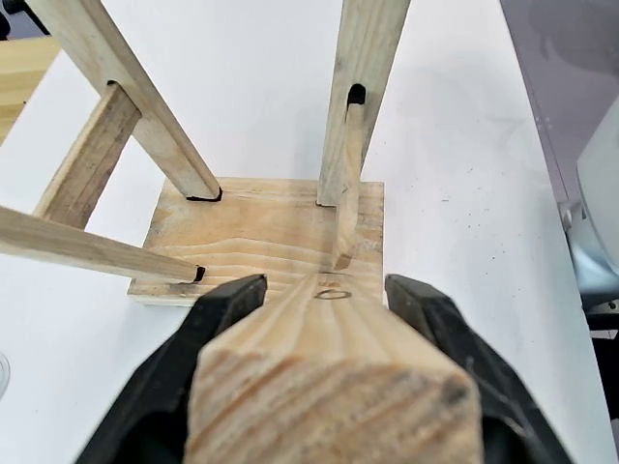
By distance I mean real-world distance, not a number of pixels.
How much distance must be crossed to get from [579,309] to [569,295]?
0.048 feet

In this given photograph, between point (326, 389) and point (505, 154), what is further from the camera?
point (505, 154)

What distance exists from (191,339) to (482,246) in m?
0.295

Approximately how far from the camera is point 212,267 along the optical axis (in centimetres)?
26.0

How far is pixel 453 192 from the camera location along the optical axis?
0.313 meters

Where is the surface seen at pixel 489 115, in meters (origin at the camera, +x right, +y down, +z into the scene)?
(0.203, -0.165, 0.348)

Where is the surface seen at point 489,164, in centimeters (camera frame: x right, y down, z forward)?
(18.8, -9.9, 32.3)

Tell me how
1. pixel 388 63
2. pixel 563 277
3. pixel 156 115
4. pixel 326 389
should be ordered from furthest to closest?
1. pixel 563 277
2. pixel 156 115
3. pixel 388 63
4. pixel 326 389

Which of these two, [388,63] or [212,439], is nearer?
[212,439]

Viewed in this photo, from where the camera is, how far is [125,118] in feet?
0.608

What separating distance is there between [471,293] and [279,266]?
0.180 metres

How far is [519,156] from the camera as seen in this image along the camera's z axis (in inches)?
12.81

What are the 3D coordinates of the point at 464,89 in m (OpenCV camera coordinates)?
(0.182, -0.205, 0.365)

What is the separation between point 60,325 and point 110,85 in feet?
0.762

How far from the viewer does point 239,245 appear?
26.6 centimetres

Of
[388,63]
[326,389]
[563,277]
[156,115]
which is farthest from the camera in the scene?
[563,277]

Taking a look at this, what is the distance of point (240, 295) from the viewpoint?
7.9 centimetres

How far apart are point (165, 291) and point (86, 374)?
10.7cm

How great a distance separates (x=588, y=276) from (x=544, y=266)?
0.042m

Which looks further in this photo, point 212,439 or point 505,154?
point 505,154

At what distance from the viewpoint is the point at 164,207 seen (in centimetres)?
28.6

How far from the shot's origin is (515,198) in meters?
0.307

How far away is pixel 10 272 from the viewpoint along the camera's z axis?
0.988 ft
